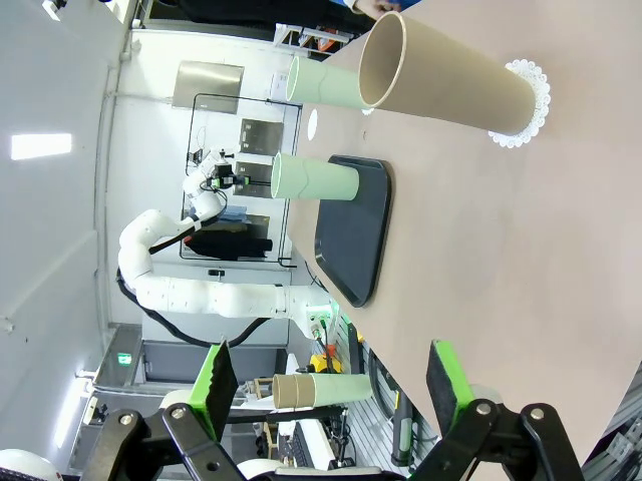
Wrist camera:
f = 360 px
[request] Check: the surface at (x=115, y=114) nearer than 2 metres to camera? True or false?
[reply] False.
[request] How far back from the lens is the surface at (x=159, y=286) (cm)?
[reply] 104.3
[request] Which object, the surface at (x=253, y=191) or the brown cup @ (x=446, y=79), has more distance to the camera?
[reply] surface at (x=253, y=191)
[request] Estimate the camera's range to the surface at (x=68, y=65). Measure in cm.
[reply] 233.8
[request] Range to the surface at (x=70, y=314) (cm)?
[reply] 306.0
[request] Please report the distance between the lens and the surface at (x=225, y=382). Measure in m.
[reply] 0.119
